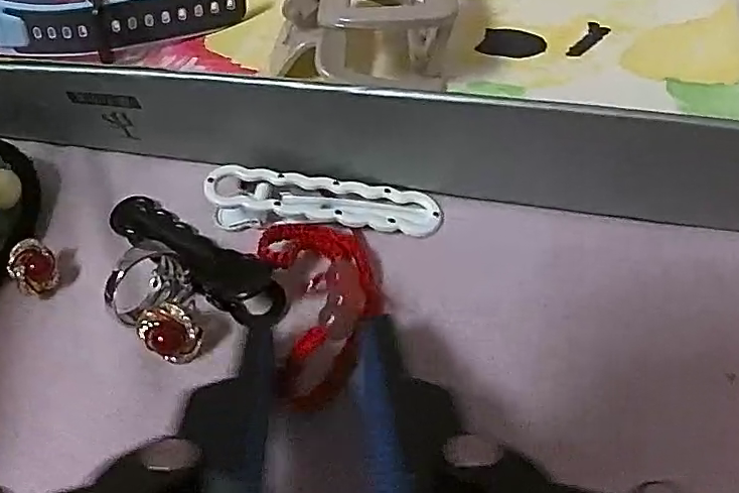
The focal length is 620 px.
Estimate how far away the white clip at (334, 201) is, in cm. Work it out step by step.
Real size ≈ 5.7 cm
Edges: (205, 197), (439, 205)
Size in the image = √((439 − 205)² + (205 − 197)²) = 234 px
Depth = focal length × real size / size in the image = 620 × 5.7 / 234 = 15.1 cm
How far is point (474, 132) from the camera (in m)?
0.131
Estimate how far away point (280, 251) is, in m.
0.145
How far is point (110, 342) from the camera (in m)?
0.137
